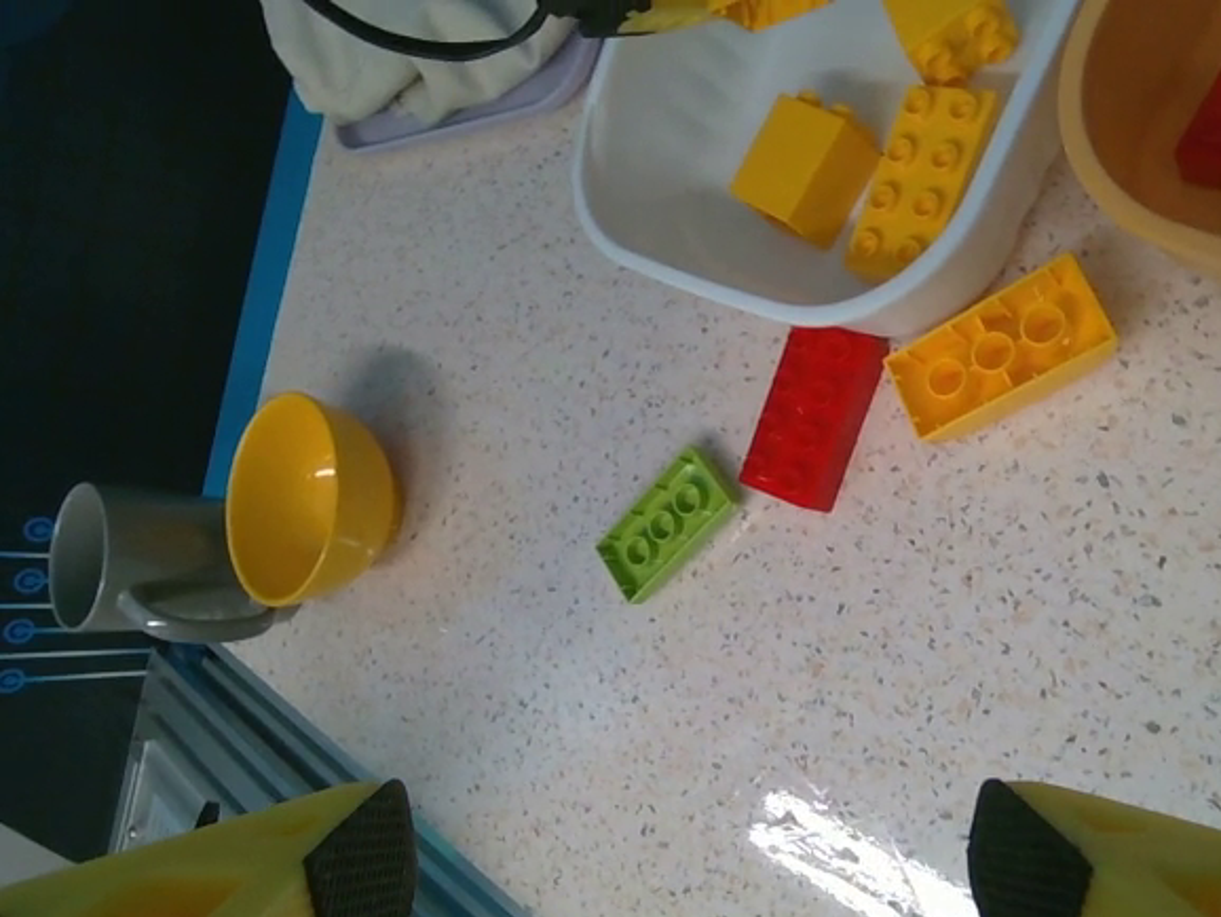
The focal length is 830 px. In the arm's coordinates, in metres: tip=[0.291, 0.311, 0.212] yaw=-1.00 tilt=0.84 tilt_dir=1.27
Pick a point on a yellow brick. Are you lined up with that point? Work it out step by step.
Yellow brick: at (805, 170)
Where the gripper would land if lowered vertically: (1068, 701)
Offset right in the image ≈ -0.063 m
Offset up in the image ≈ 0.179 m
Image right, in the arm's axes = (cos(yaw), sin(yaw)) = (cos(-1.00), sin(-1.00)) = (0.540, -0.841)
Image up, in the arm's axes = (-sin(yaw), cos(yaw)) = (0.841, 0.540)
Move = offset right × image right + offset up × image up = -0.063 × (0.540, -0.841) + 0.179 × (0.841, 0.540) = (0.117, 0.150) m
New position = tip + move = (0.291, 0.311) + (0.117, 0.150) = (0.408, 0.461) m
Distance to move = √(0.117² + 0.150²) = 0.190 m
Lined up (within 0.02 m)? 0.190 ≥ 0.02, so no
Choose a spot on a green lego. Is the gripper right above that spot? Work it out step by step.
Green lego: at (672, 518)
Where the gripper would land if lowered vertically: (1068, 701)
Offset right in the image ≈ -0.140 m
Offset up in the image ≈ 0.069 m
Image right, in the arm's axes = (cos(yaw), sin(yaw)) = (cos(-1.00), sin(-1.00)) = (0.540, -0.841)
Image up, in the arm's axes = (-sin(yaw), cos(yaw)) = (0.841, 0.540)
Move = offset right × image right + offset up × image up = -0.140 × (0.540, -0.841) + 0.069 × (0.841, 0.540) = (-0.018, 0.155) m
New position = tip + move = (0.291, 0.311) + (-0.018, 0.155) = (0.273, 0.466) m
Distance to move = √((-0.018)² + 0.155²) = 0.156 m
Lined up (within 0.02 m)? 0.156 ≥ 0.02, so no
